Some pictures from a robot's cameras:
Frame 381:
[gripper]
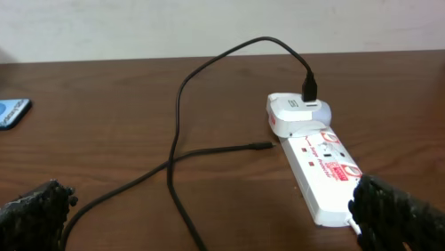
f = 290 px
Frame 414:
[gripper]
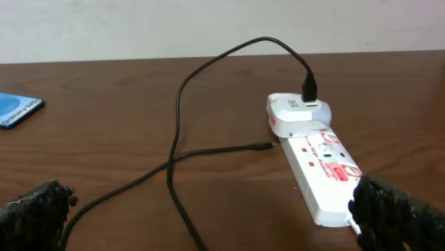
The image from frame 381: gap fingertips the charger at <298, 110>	27.9 cm
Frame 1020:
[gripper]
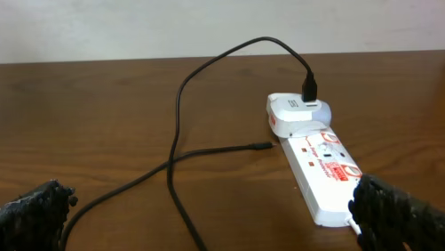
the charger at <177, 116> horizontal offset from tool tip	left 3.8 cm
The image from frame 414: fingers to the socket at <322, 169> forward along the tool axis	17.0 cm
